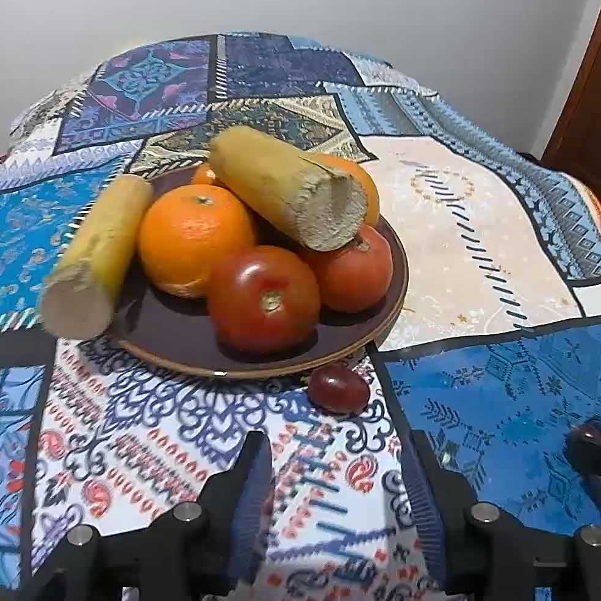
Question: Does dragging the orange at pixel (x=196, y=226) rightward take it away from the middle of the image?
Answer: no

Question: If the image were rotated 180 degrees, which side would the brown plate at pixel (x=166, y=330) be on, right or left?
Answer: right

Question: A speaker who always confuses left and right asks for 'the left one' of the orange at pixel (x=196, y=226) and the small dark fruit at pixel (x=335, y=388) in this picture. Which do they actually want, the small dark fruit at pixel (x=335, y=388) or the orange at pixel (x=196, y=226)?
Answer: the small dark fruit

